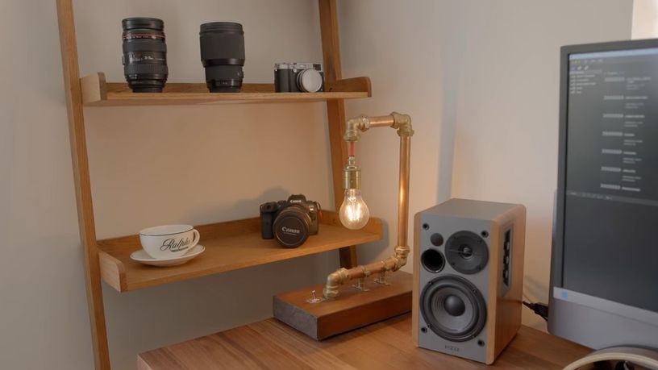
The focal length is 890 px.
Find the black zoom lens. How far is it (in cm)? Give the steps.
Location: (144, 54)
Opposite edges: (141, 18), (148, 92)
Apparent size = √((148 − 141)² + (92 − 18)²) = 74 px
Actual size ≈ 13.6 cm
Distance = focal length × actual size ÷ apparent size = 890 × 13.6 ÷ 74 = 163.6 cm
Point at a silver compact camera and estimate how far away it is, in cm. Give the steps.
Location: (298, 77)
Opposite edges: (274, 76), (323, 78)
Apparent size = √((323 − 274)² + (78 − 76)²) = 49 px
Actual size ≈ 10.2 cm
Distance = focal length × actual size ÷ apparent size = 890 × 10.2 ÷ 49 = 185.3 cm
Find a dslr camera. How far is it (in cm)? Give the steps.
Location: (289, 220)
Opposite edges: (260, 226), (318, 215)
Apparent size = √((318 − 260)² + (226 − 215)²) = 59 px
Actual size ≈ 12.0 cm
Distance = focal length × actual size ÷ apparent size = 890 × 12.0 ÷ 59 = 181.0 cm
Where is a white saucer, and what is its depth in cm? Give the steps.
Location: (167, 261)
Opposite edges: (131, 258), (205, 250)
Apparent size = √((205 − 131)² + (258 − 250)²) = 74 px
Actual size ≈ 14.4 cm
Distance = focal length × actual size ÷ apparent size = 890 × 14.4 ÷ 74 = 173.2 cm
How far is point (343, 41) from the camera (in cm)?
208.2
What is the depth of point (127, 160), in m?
1.819
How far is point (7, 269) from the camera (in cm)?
169.7
